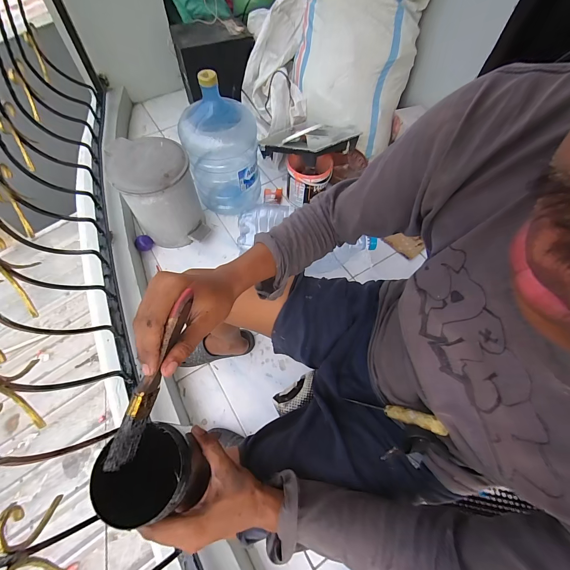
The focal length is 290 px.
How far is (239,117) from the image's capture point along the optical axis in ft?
3.360

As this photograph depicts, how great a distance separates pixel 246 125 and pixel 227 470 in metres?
1.074

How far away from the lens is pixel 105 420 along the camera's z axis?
70.72 inches

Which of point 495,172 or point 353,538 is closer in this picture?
point 495,172

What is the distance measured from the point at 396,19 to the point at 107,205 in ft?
4.300

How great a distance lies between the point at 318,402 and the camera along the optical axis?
1.610 feet

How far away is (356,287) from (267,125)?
1.202 m

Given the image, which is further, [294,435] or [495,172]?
[294,435]

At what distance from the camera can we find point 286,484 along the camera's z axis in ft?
1.179

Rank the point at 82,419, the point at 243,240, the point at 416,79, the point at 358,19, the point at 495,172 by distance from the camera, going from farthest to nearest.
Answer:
the point at 82,419, the point at 416,79, the point at 358,19, the point at 243,240, the point at 495,172

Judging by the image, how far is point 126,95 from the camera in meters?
1.465

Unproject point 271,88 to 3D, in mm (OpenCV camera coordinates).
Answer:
(-59, -843, 1247)

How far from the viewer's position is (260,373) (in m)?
0.949

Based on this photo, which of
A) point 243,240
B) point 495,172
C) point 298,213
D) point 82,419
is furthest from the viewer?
point 82,419

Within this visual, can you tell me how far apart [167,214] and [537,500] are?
1.062 meters

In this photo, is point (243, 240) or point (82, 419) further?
point (82, 419)

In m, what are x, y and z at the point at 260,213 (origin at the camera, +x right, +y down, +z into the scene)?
(-0.082, -0.239, 0.971)

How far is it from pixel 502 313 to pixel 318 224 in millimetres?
261

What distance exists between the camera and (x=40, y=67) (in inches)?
43.99

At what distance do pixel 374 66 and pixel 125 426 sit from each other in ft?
4.760

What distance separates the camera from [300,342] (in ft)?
1.724

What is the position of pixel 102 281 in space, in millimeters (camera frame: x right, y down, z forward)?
(-563, -10, 897)

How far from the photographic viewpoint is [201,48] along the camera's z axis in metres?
1.264
